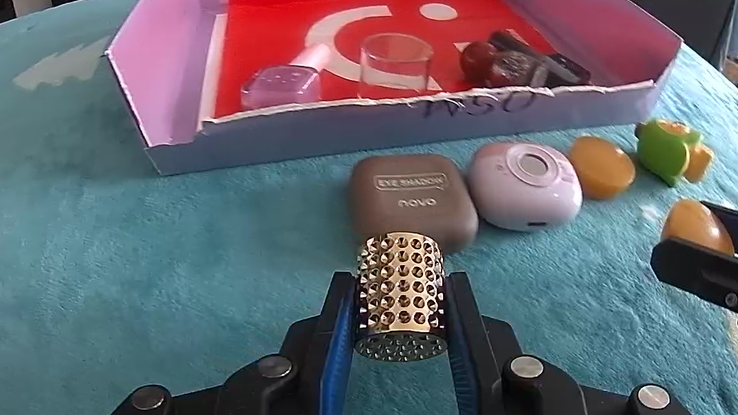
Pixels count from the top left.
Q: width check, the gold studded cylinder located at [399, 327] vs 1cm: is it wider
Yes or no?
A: yes
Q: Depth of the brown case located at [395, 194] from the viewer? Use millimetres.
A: 164mm
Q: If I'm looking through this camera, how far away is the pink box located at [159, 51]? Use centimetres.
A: 19.7cm
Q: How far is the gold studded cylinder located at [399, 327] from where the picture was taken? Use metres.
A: 0.100m
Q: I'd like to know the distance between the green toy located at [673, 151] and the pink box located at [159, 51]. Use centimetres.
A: 28.6cm
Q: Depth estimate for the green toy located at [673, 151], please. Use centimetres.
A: 19.7cm
